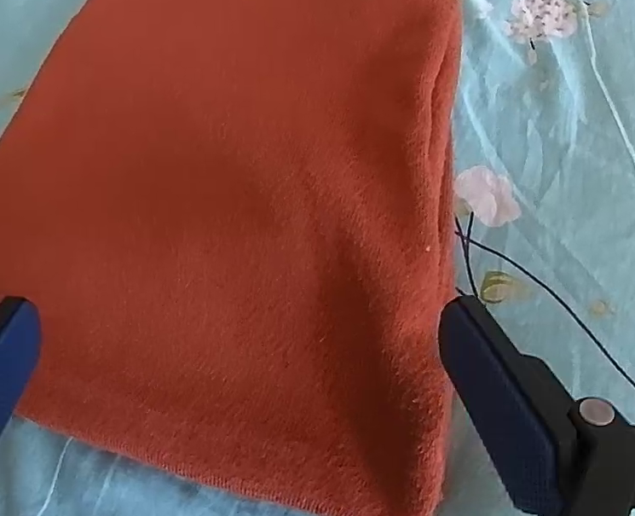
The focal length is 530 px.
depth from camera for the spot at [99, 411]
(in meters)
roughly 0.18 meters
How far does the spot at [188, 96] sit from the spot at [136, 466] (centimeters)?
roughly 17 centimeters
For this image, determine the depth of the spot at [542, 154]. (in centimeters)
roughly 24 centimeters
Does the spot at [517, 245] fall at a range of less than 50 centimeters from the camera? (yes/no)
yes
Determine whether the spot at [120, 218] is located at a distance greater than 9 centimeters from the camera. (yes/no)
yes
